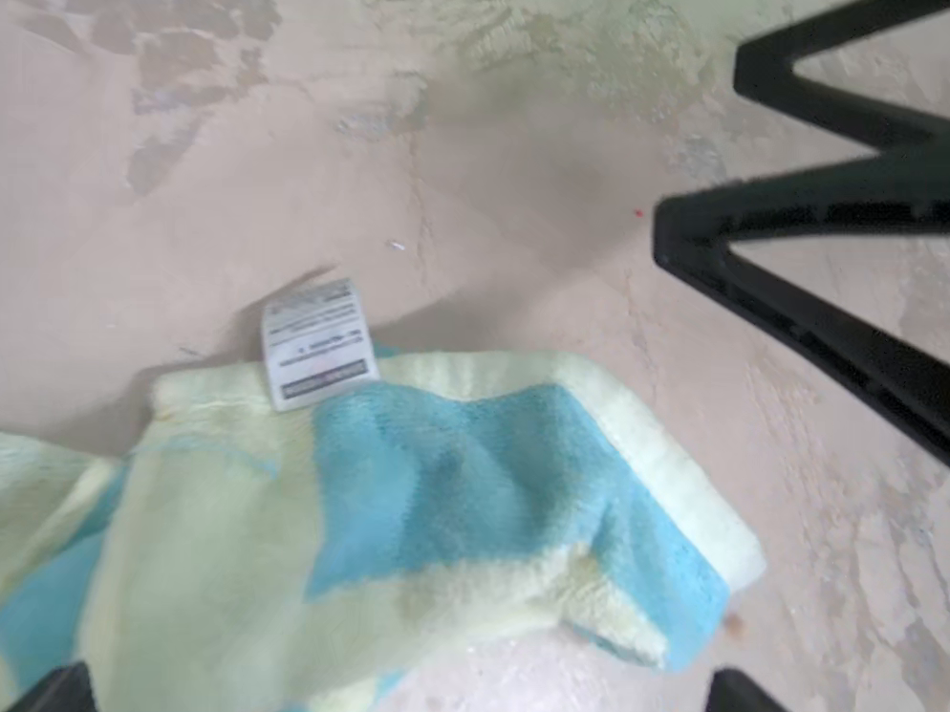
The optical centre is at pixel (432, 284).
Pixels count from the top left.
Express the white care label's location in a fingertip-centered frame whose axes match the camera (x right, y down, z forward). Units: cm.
(-2.3, -3.2, 9.2)
